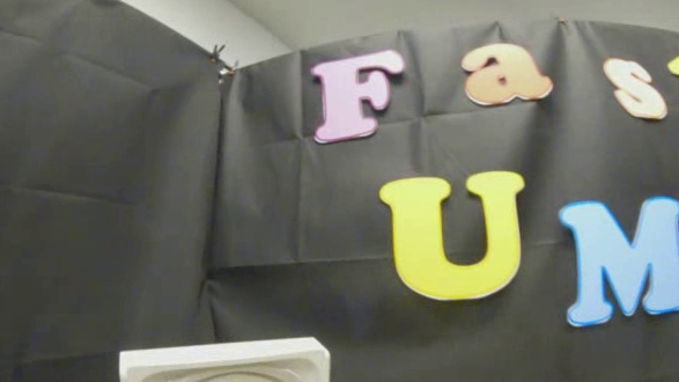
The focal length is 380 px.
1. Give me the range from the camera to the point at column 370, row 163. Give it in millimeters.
It's roughly 994 millimeters from the lens.
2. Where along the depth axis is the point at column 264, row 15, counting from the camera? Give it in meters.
3.164 meters or so.
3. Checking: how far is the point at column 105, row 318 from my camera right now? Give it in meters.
0.690 meters or so.
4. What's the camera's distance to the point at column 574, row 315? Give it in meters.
Approximately 0.664 meters.
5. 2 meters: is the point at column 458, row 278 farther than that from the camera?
no
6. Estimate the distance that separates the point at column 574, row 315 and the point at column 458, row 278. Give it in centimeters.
Best guess: 29.9 centimeters.
